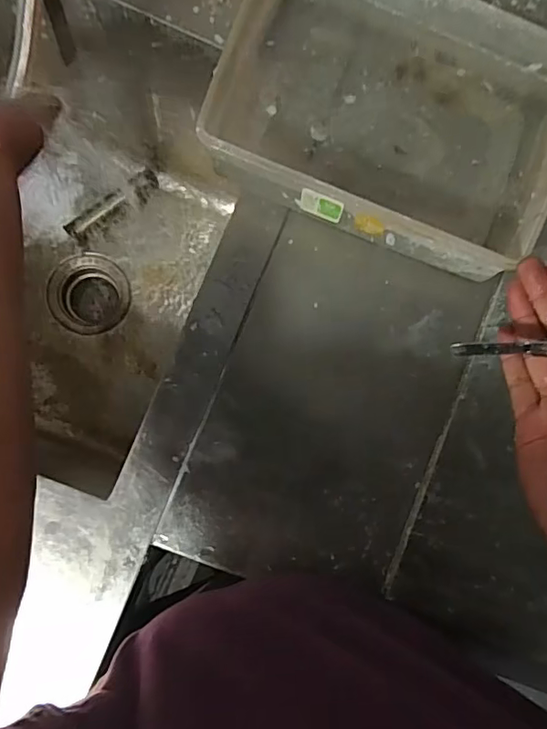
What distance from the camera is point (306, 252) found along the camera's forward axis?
46.9 centimetres

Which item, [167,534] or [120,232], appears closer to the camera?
[167,534]

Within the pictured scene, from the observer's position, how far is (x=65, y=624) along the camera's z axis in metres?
0.477

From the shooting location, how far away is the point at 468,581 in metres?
0.405

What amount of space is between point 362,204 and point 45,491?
337 millimetres

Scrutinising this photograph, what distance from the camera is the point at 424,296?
465 millimetres

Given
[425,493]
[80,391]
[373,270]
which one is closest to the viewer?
[425,493]

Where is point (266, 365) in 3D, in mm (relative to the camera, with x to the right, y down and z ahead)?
(-5, 2, 452)

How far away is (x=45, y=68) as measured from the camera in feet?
2.048

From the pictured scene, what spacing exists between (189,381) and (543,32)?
399mm

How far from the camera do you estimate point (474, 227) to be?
17.99 inches

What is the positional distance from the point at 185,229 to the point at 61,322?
0.219m

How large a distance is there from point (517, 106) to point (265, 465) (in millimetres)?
393

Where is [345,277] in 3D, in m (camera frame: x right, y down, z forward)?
(0.064, -0.075, 0.465)

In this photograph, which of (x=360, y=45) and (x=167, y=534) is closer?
(x=167, y=534)

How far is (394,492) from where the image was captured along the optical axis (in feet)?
1.436

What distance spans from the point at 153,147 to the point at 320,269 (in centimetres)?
39.0

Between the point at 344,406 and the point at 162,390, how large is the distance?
155 millimetres

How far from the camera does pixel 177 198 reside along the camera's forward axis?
0.789 meters

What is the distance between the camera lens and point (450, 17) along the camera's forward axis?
454mm

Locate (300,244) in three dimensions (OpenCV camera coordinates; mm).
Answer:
(25, -103, 470)

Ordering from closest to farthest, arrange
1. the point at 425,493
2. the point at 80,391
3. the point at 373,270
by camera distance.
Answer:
the point at 425,493
the point at 373,270
the point at 80,391

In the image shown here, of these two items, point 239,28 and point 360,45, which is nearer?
point 239,28
